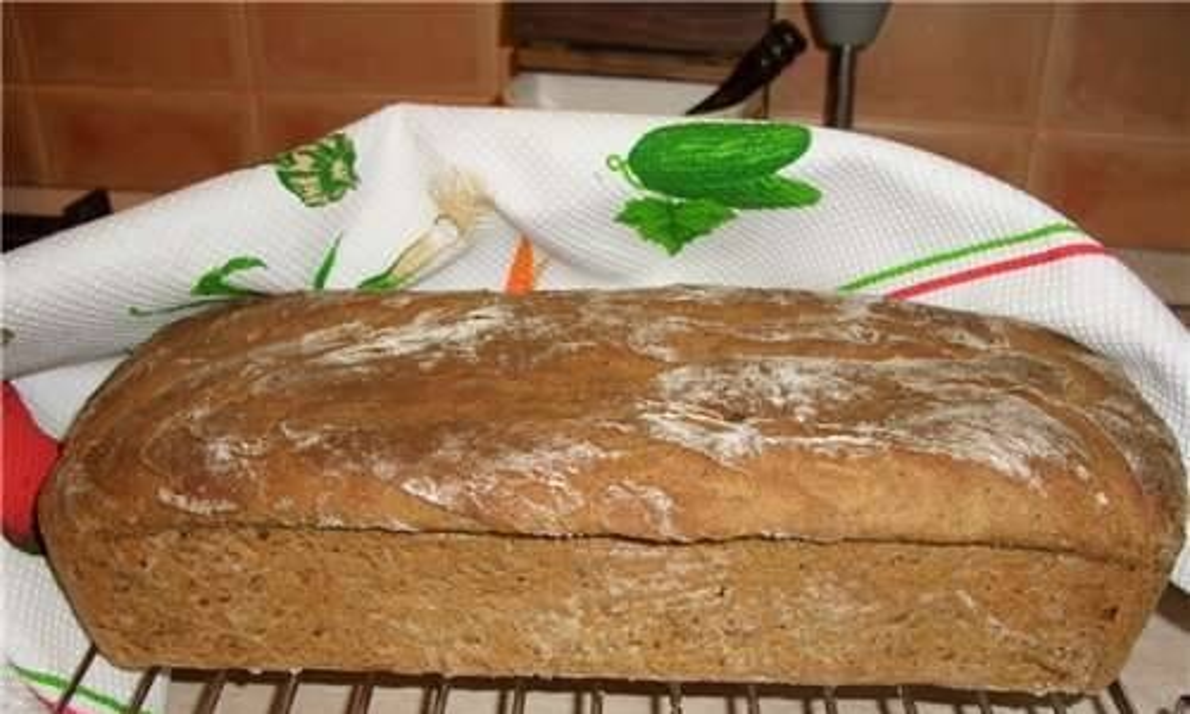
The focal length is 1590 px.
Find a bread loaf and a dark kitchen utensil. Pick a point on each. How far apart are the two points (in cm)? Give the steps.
Bread loaf: at (622, 489), depth ≈ 41.1 cm
Dark kitchen utensil: at (755, 67), depth ≈ 62.0 cm
Difference across the image ≈ 15.7 cm
Depth difference = 62.0 - 41.1 = 20.9 cm
Straight-line distance = sqrt(difference across the image^2 + depth difference^2) = sqrt(15.7^2 + 20.9^2) = 26.1 cm
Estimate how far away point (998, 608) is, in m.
0.429
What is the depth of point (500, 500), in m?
0.411
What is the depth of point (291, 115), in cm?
70.8
